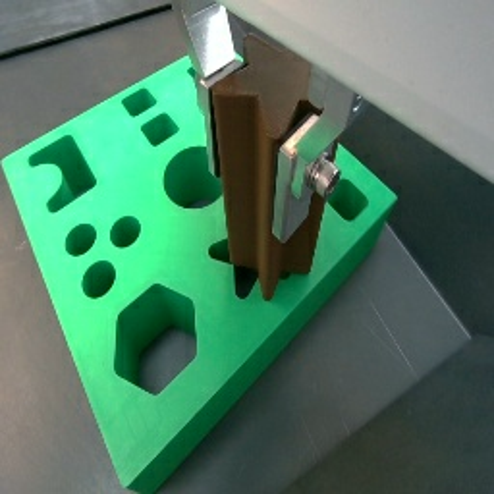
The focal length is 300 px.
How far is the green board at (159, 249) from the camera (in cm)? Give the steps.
Actual size: about 24.5 cm
Edges: (37, 139), (275, 354)
Size in the image = sqrt((275 - 37)^2 + (354 - 139)^2) = 321 px
Distance = focal length * actual size / size in the image = 300 * 24.5 / 321 = 22.9 cm
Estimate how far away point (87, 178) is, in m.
0.30
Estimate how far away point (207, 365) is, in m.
0.18
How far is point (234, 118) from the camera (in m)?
0.13
